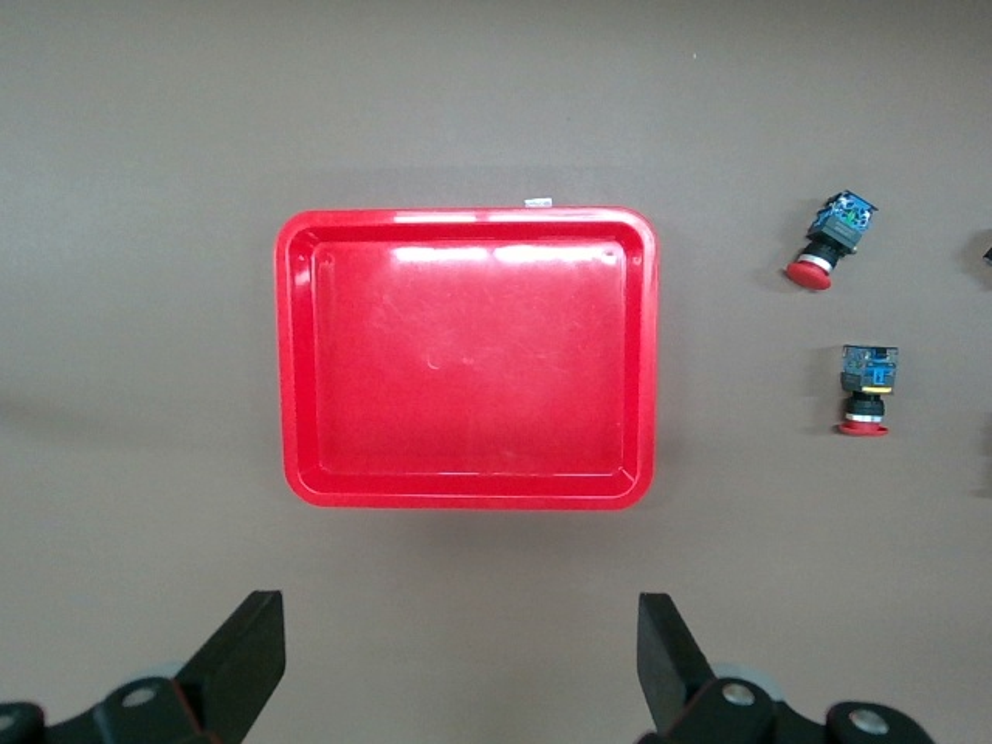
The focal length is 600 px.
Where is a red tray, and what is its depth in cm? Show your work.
Position in the image: (465, 358)
Edge pixels: (278, 358), (656, 358)
Span in the image = 656 - 278 = 378 px
Physical span ≈ 33.1 cm
Depth = focal length * physical span / span in the image = 600 * 33.1 / 378 = 52.5 cm
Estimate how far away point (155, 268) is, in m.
0.571
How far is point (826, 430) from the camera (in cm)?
57.1
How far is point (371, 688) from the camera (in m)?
0.620
